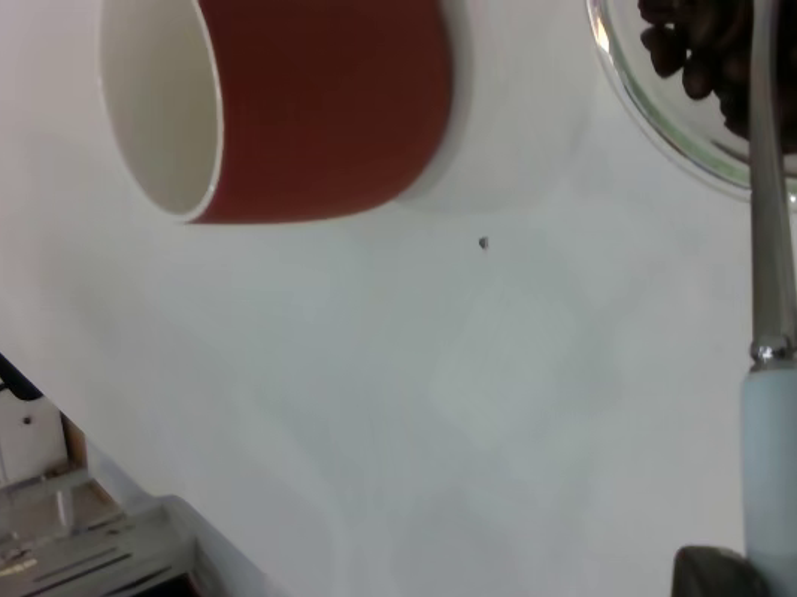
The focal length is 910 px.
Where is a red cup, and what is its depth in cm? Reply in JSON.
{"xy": [258, 111], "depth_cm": 25.1}
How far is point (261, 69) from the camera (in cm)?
24.9
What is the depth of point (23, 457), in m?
3.31
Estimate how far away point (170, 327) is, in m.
0.52
